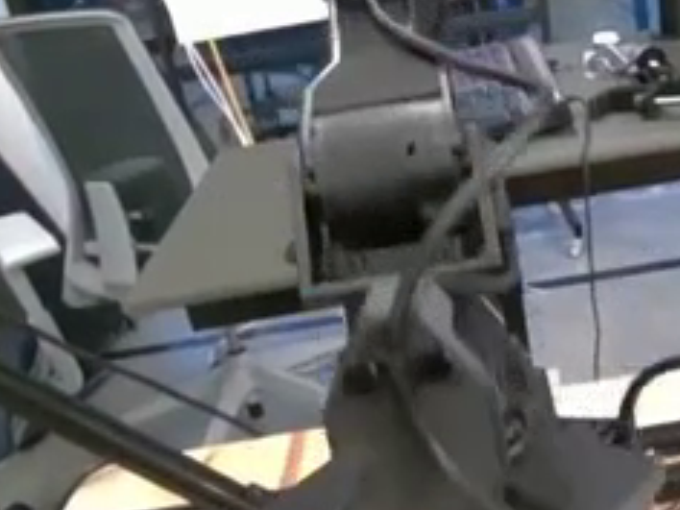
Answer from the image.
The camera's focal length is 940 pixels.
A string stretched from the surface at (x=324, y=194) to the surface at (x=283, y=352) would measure 2.605 meters.
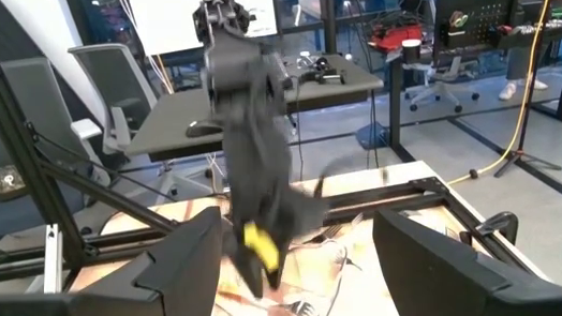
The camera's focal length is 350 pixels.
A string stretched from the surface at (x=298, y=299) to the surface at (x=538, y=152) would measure 2.656 meters.
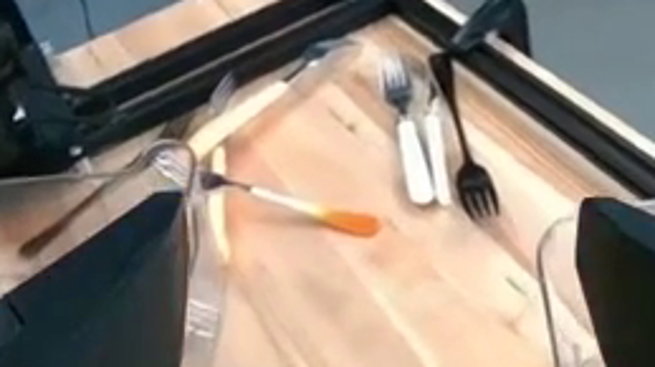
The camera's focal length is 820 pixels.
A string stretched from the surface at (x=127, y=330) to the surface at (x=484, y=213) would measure 0.500 meters.
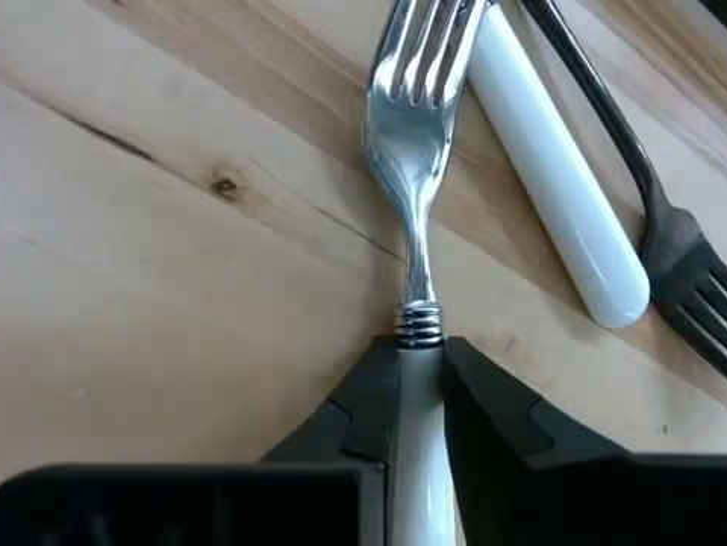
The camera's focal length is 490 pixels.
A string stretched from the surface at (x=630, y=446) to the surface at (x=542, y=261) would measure 0.058 meters.
